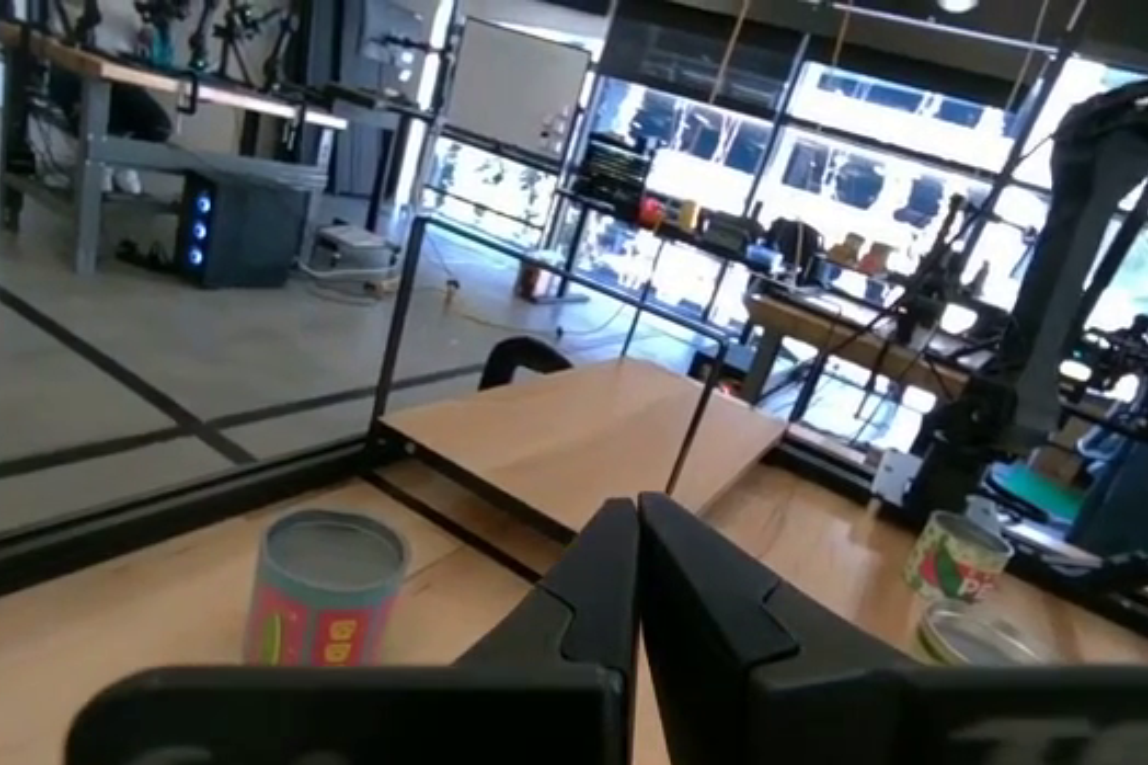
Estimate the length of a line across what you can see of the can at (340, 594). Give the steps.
Physical size ≈ 5.6 cm
Endpoints: (256, 580), (392, 603)
Size in the image = √((392 − 256)² + (603 − 580)²) = 138 px
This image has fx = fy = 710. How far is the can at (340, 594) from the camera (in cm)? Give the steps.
Distance from the camera = focal length × physical size / size in the image = 710 × 5.6 / 138 = 28.8 cm
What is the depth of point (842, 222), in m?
4.01
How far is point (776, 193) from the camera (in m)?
4.07
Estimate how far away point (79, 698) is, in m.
0.27
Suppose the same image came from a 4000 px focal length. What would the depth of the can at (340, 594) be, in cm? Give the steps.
Distance from the camera = focal length × physical size / size in the image = 4000 × 5.6 / 138 = 162.3 cm
